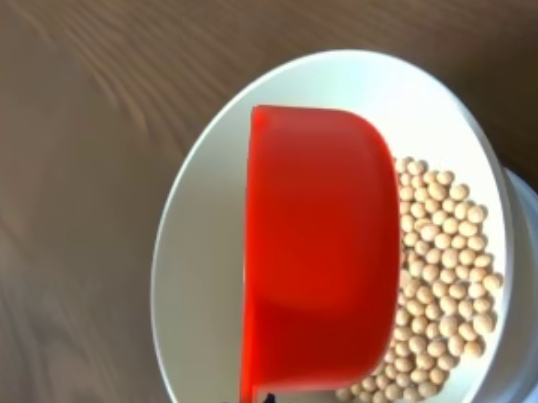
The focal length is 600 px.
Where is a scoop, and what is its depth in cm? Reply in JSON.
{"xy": [321, 177], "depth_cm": 10.0}
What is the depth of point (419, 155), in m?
0.262
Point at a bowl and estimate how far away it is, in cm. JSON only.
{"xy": [362, 81], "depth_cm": 23.1}
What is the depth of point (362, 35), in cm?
34.5
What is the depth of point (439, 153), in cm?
25.1
